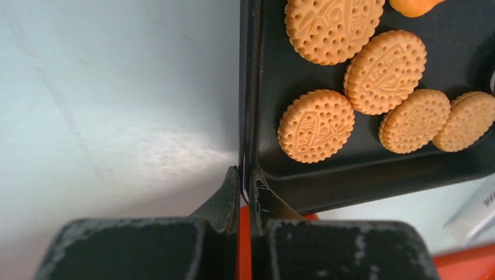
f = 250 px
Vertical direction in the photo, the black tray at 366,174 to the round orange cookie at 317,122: up.
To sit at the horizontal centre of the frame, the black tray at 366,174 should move left.
